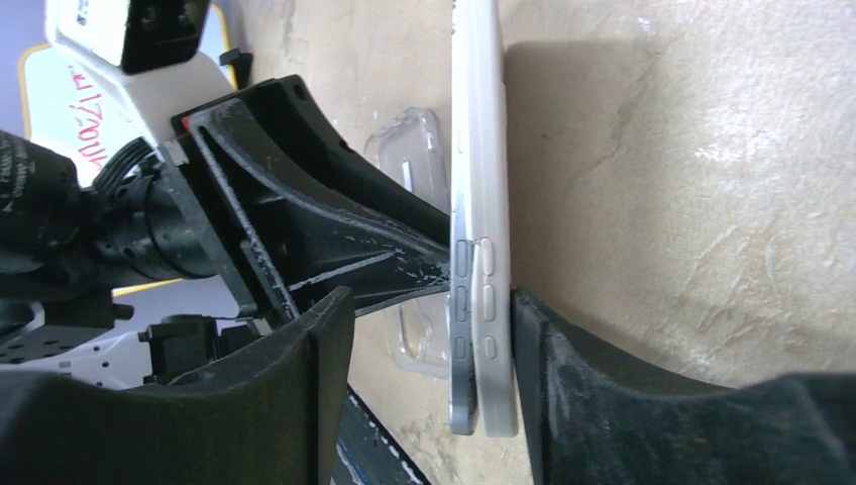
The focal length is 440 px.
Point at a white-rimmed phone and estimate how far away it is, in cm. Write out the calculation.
Location: (479, 325)
Opposite edges: (452, 219), (507, 217)
Size in the image = √((507 − 452)² + (219 − 217)²) = 55 px
True size ≈ 1.7 cm
Depth = focal length × true size ÷ size in the image = 440 × 1.7 ÷ 55 = 13.6 cm
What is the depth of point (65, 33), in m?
0.149
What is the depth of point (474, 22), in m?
0.136
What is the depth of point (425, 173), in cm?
25.2
